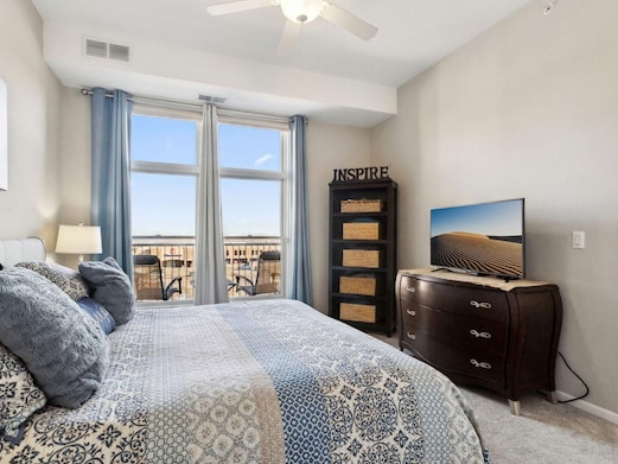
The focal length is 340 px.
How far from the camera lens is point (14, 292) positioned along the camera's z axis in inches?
40.9

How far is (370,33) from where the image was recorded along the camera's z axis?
2338mm

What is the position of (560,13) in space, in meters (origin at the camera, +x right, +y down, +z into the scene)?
(1.73, -1.50, 2.40)

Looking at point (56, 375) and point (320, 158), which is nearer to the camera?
point (56, 375)

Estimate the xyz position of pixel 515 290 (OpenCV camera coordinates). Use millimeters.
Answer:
(1282, 361, 2158)

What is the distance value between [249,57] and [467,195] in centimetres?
244

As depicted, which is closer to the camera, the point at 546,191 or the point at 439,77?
the point at 546,191

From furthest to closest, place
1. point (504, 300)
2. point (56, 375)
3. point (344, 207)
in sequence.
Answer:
point (344, 207) → point (504, 300) → point (56, 375)

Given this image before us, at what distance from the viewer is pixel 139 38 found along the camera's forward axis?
3014 mm

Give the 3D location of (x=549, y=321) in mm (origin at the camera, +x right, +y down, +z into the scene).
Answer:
(1581, 585, 2285)

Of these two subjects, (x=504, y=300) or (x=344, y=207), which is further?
(x=344, y=207)

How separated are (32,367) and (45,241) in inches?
89.2

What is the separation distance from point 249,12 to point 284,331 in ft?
8.05

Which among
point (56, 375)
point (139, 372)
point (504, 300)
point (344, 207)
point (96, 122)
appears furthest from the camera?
point (344, 207)

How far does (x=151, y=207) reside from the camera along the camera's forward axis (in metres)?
3.70

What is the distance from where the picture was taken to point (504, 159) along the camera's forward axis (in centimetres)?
279

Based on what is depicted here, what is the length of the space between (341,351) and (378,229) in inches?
99.7

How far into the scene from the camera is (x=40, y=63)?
8.85 feet

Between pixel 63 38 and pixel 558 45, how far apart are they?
149 inches

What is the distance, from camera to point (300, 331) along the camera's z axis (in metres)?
1.78

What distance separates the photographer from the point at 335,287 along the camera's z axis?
4.02m

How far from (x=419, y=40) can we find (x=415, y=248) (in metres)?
2.02

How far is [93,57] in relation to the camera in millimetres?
2887
